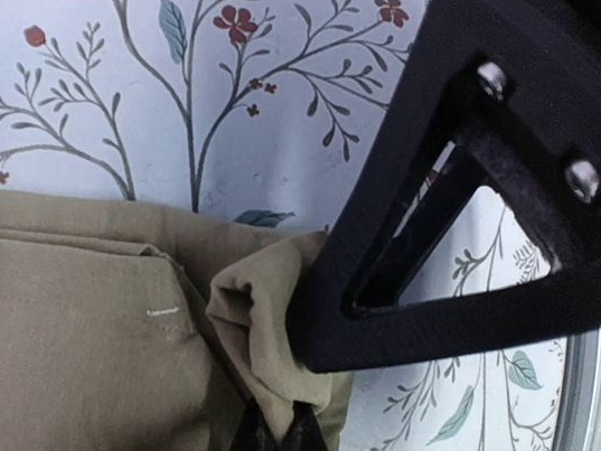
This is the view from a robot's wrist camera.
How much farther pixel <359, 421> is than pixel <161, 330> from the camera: 0.03 m.
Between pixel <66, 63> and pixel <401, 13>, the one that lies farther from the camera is pixel <401, 13>.
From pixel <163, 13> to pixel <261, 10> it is 0.03 m.
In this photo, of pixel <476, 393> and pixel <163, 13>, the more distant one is pixel <476, 393>.
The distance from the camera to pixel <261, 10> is 0.12 m.
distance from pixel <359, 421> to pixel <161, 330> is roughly 0.07 m
